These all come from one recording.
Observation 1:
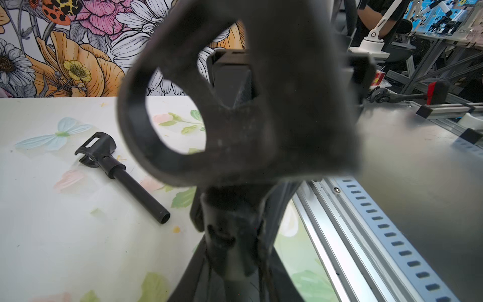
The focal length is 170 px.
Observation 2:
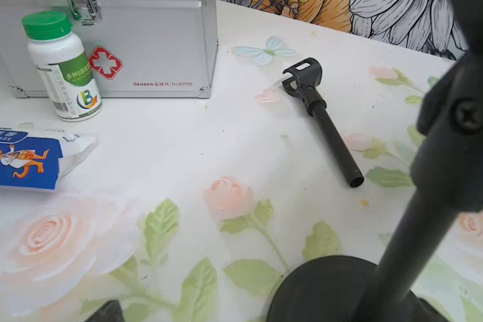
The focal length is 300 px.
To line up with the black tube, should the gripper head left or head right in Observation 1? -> left
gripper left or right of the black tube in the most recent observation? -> left
